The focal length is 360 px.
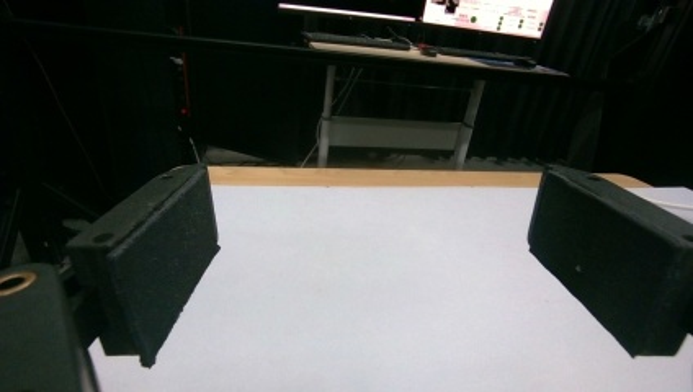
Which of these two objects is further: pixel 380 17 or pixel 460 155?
pixel 460 155

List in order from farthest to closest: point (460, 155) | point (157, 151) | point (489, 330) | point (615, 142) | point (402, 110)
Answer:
point (402, 110)
point (460, 155)
point (157, 151)
point (615, 142)
point (489, 330)

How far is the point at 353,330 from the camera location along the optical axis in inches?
9.73

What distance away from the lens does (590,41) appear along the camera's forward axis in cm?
256.6

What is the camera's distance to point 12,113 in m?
0.965

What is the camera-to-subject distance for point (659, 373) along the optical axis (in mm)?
243

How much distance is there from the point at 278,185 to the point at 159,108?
1.125 m

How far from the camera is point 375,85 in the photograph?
7.296 feet

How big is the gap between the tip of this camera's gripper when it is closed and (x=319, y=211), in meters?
0.282

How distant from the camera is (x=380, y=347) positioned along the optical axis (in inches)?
9.34

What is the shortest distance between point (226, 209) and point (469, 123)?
1766mm

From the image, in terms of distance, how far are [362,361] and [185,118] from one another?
184.3 centimetres

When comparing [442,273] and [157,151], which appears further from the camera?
[157,151]

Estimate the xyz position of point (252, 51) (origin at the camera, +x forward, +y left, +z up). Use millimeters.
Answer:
(1062, 283, 435)

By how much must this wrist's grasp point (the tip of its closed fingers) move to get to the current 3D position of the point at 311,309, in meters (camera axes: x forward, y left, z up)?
(0.149, 0.036, -0.081)

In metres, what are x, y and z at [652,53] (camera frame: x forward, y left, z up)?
(1.095, -0.952, 0.446)

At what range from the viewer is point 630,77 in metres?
1.193

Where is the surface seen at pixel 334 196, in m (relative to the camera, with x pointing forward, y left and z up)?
(0.426, 0.015, -0.001)

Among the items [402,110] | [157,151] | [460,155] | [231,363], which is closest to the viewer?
[231,363]

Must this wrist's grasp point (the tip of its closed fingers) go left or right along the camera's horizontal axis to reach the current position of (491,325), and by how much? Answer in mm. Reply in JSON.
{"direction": "right", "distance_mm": 99}

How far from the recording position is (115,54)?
1186 mm

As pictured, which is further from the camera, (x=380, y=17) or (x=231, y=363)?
(x=380, y=17)

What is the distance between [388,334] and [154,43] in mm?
1092

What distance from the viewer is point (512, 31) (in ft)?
5.185

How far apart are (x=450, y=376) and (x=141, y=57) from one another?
140.9cm

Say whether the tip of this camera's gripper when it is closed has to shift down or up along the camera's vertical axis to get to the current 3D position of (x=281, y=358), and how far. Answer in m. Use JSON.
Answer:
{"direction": "down", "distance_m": 0.100}

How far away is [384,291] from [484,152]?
108.04 inches
